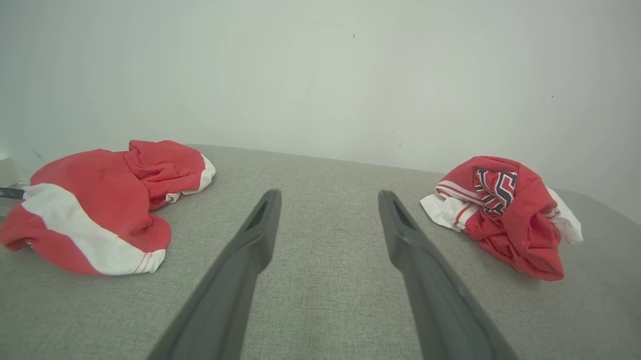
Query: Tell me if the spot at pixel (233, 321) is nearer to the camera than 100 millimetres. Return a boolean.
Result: True
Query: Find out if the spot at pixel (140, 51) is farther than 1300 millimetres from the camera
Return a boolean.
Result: False
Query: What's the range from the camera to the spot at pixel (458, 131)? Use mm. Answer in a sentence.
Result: Relative to the camera, the spot at pixel (458, 131) sits at a depth of 674 millimetres.
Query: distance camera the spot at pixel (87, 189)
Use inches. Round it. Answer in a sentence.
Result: The camera sees the spot at pixel (87, 189) at a depth of 10 inches.
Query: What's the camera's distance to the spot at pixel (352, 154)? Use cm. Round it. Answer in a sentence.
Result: The estimated depth of the spot at pixel (352, 154) from the camera is 70 centimetres.
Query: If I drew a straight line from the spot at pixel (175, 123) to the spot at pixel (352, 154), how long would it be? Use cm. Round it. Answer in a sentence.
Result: A straight line from the spot at pixel (175, 123) to the spot at pixel (352, 154) would be 50 centimetres long.
